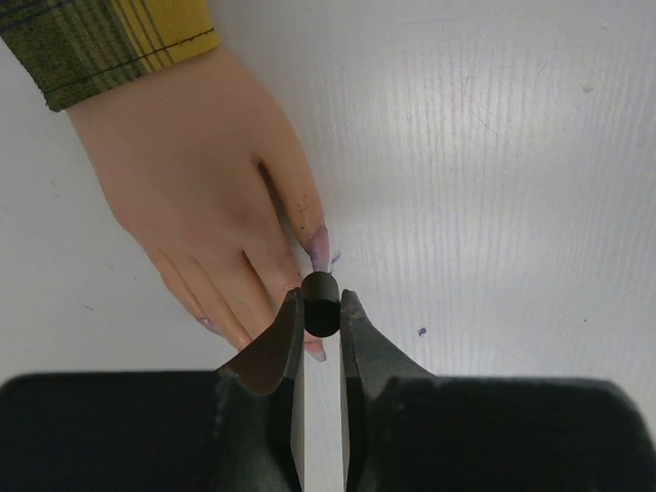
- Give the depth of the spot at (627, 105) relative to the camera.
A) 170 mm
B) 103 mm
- A
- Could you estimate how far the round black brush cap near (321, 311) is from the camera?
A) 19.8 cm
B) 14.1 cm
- B
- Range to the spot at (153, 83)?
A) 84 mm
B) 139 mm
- B
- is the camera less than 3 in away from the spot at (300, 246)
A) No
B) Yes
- A
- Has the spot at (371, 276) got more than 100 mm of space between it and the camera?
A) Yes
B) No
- A
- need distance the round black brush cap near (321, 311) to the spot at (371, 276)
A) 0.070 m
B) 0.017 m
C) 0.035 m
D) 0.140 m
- A
